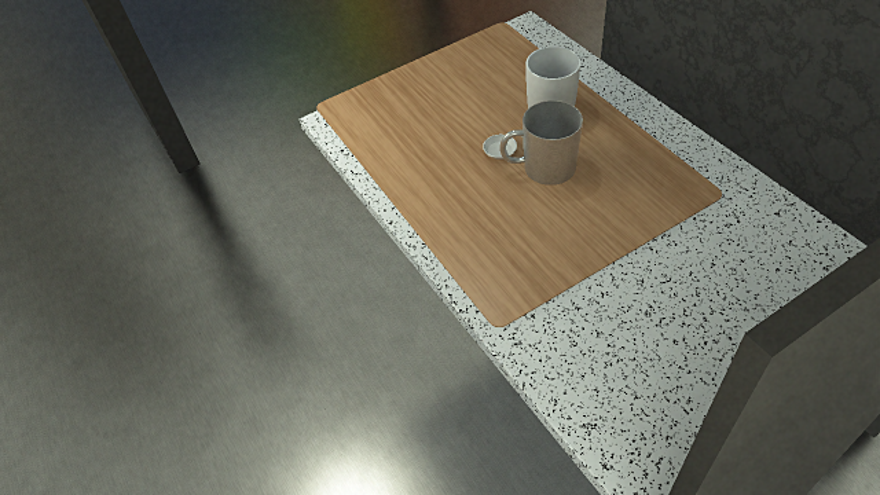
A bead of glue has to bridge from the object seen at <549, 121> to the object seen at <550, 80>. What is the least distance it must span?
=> 4.1cm
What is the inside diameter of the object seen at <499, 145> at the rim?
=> 5.2cm
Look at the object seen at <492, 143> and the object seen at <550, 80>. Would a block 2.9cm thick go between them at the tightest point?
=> yes
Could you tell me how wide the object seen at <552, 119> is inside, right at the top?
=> 8.6cm
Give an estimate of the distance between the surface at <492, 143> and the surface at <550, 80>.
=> 14.1cm
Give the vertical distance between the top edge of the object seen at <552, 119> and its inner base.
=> 9.4cm
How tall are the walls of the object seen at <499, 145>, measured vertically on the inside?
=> 1.0cm
